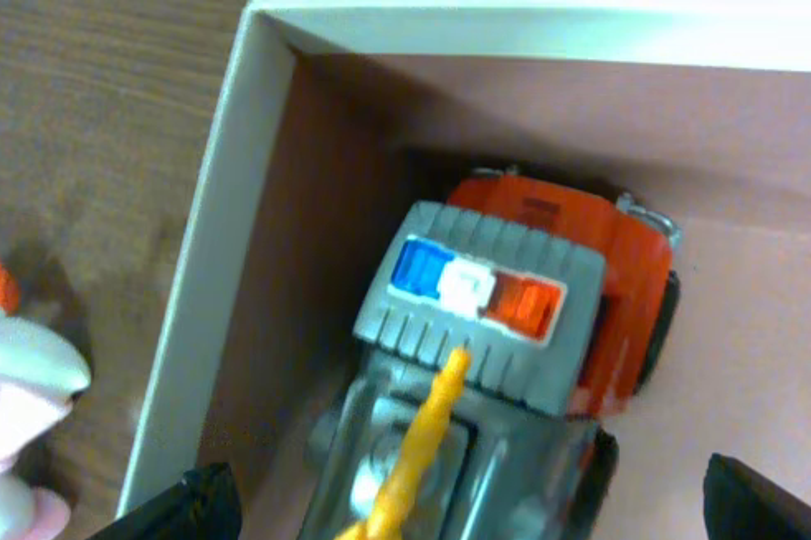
Where is the pink-and-white toy left-right relative to the gripper fingers, and how far?
1. left by 15.9 cm 2. right by 15.9 cm
=> 1. left by 15.9 cm
How far forward must the end effector still travel before its fingertips come level with the pink-and-white toy?
1. 3.3 cm 2. 8.7 cm 3. 14.2 cm 4. 5.3 cm
=> 2. 8.7 cm
